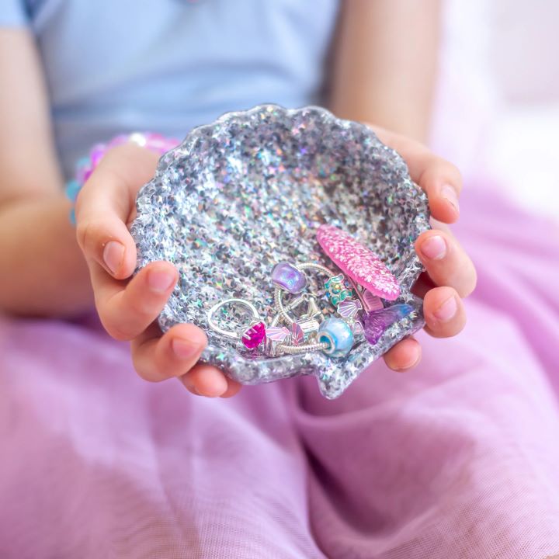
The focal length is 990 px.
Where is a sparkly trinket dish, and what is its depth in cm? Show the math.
Position in the image: (287, 244)
Endpoints: (178, 147), (399, 340)
Size in the image = sqrt((399 - 178)**2 + (340 - 147)**2) = 293 px
True size ~ 11.1 cm
Depth = focal length * true size / size in the image = 990 * 11.1 / 293 = 37.5 cm
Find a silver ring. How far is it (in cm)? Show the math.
Position in the image: (227, 302)
Endpoints: (208, 324), (255, 307)
Size in the image = sqrt((255 - 208)**2 + (324 - 307)**2) = 50 px
True size ~ 1.8 cm
Depth = focal length * true size / size in the image = 990 * 1.8 / 50 = 35.6 cm
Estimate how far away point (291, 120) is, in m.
0.384
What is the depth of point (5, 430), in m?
0.415
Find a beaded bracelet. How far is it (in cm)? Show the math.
Position in the image: (101, 152)
Endpoints: (65, 188), (157, 133)
Size in the image = sqrt((157 - 65)**2 + (188 - 133)**2) = 107 px
True size ~ 4.8 cm
Depth = focal length * true size / size in the image = 990 * 4.8 / 107 = 44.4 cm
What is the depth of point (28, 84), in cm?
51.6
